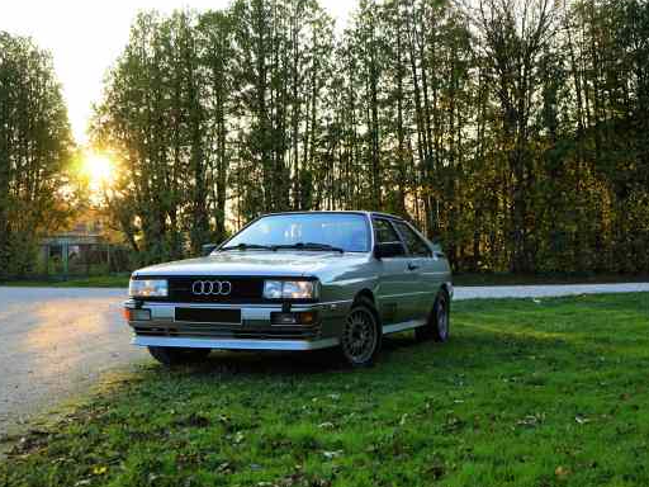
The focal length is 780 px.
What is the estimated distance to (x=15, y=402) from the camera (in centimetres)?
651

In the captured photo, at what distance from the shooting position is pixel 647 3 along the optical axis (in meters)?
28.1

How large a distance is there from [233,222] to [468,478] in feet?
89.3

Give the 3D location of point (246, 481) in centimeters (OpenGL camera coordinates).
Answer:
(-41, -126, -414)

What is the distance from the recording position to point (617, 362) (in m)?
8.01

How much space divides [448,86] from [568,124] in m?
4.60

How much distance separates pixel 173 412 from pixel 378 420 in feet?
5.08

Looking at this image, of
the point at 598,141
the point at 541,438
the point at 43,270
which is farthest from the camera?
the point at 43,270

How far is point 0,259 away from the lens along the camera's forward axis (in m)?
36.2

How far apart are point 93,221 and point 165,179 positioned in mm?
6186

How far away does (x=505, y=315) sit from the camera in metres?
14.0

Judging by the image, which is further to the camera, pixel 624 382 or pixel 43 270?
pixel 43 270

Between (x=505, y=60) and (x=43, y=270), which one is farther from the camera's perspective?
(x=43, y=270)

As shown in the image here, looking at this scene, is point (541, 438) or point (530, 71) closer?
point (541, 438)

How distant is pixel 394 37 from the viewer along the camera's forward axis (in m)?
30.3

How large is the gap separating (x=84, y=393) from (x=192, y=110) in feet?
85.4

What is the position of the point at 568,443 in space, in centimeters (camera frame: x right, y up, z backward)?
(148, -121, -477)

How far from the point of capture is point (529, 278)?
2616 cm

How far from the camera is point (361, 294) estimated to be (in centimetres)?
794

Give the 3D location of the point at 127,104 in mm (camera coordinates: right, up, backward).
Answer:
(-8342, 5874, -32809)

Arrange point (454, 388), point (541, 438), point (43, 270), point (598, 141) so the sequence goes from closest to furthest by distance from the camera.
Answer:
point (541, 438) < point (454, 388) < point (598, 141) < point (43, 270)

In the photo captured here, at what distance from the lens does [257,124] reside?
30055 millimetres

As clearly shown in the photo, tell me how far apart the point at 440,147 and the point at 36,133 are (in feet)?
65.6
